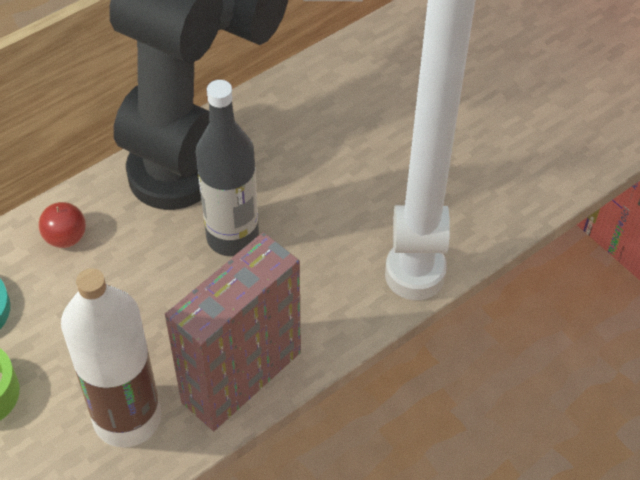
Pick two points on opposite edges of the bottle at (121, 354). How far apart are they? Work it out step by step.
Actual span: about 8.4 cm
Opposite edges: (74, 366), (147, 348)
Apparent span = sqrt((147 - 74)^2 + (366 - 348)^2) = 75 px
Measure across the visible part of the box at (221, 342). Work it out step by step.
Actual span: about 21.1 cm
Opposite edges: (178, 382), (299, 272)
Apparent span = sqrt((299 - 178)^2 + (382 - 272)^2) = 164 px
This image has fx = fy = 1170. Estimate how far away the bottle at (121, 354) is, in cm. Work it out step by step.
Distance = focal length * actual span / apparent span = 1170 * 8.4 / 75 = 131.0 cm
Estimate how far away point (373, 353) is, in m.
1.55
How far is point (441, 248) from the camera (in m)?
1.52
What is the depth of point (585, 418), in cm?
224.3
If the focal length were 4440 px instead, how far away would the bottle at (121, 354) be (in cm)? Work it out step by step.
Distance = focal length * actual span / apparent span = 4440 * 8.4 / 75 = 497.3 cm
